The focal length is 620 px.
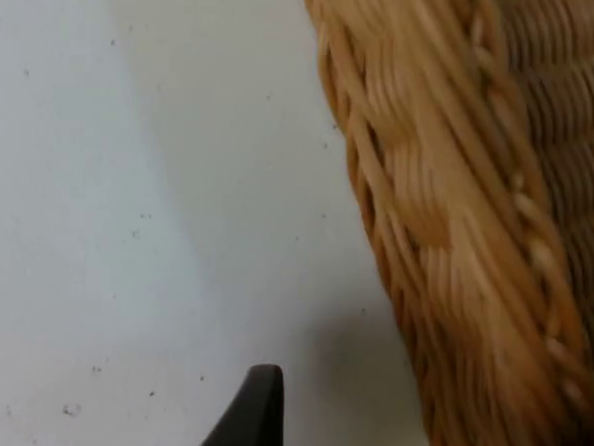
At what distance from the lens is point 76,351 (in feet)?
0.410

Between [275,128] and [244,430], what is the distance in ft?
0.257

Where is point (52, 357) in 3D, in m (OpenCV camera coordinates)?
(-0.048, 0.026, 0.123)

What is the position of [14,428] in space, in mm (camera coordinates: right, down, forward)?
(-53, 39, 119)

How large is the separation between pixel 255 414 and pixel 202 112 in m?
0.074

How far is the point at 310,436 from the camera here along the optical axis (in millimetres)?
145

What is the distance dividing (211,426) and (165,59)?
8.1 centimetres

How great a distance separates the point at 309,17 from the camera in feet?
0.497

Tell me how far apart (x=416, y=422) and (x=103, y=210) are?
0.303 ft

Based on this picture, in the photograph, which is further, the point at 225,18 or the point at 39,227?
the point at 225,18

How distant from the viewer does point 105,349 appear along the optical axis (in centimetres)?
12.7

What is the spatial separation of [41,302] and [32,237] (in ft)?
0.042

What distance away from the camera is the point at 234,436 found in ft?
0.295

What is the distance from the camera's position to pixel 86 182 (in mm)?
129

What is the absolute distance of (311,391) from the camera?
0.146 meters

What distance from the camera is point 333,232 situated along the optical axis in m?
0.152

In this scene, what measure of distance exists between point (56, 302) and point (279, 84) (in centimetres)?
7.1

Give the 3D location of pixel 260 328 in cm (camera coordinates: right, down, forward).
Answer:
(-0.8, 2.4, 14.2)

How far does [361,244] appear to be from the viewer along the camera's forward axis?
0.508 feet
